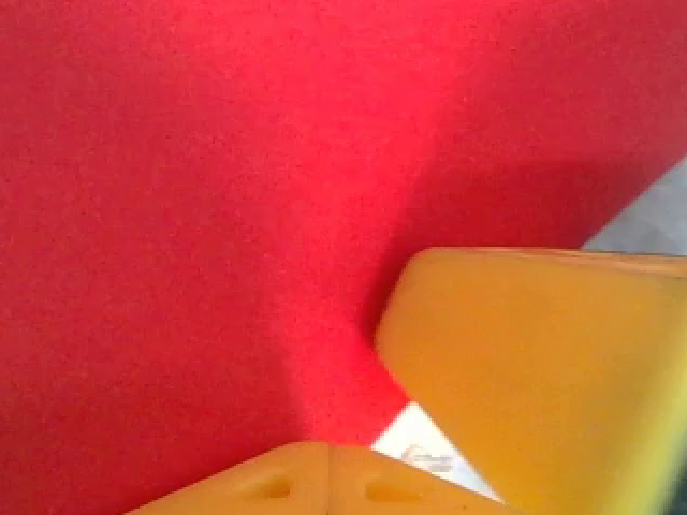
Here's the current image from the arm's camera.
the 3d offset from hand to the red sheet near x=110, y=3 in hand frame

Left: 20 millimeters, up: 53 millimeters, forward: 6 millimeters

